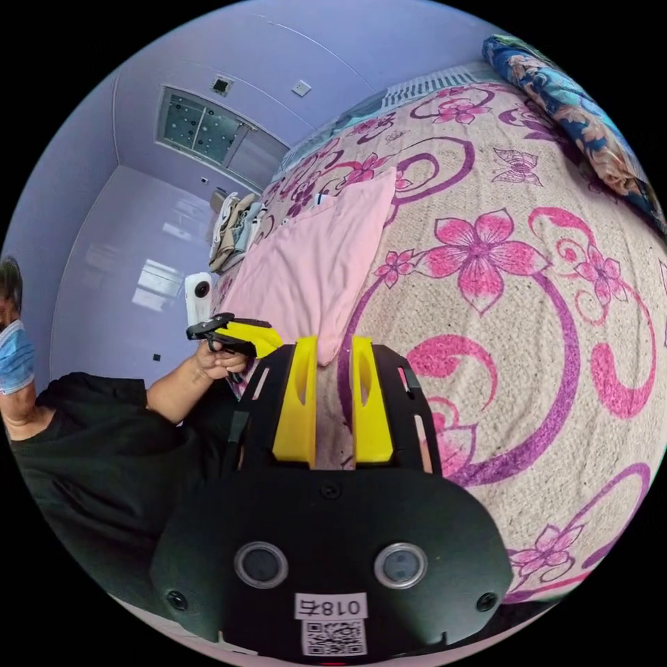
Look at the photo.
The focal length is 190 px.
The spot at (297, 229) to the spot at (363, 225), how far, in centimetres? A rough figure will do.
23 centimeters.
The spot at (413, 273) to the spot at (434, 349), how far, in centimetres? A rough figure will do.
8 centimeters.
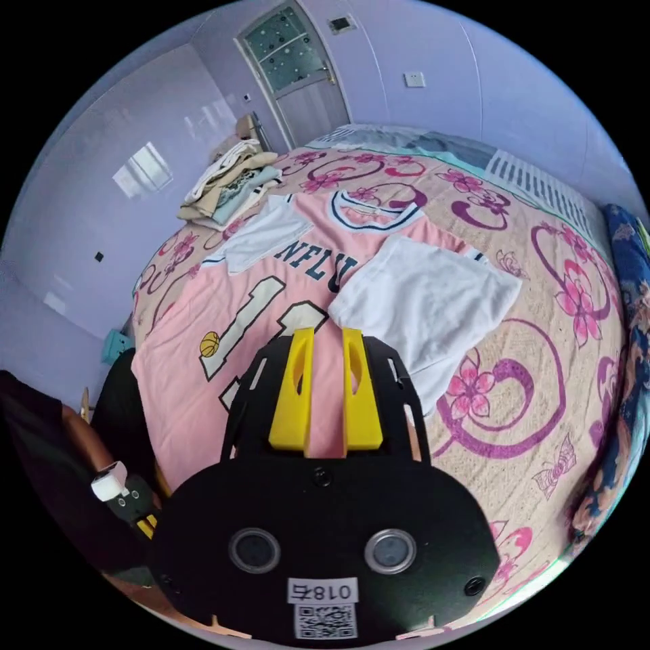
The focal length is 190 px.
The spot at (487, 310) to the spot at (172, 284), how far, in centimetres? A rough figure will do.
66 centimeters.
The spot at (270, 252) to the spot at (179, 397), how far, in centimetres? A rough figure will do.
31 centimeters.
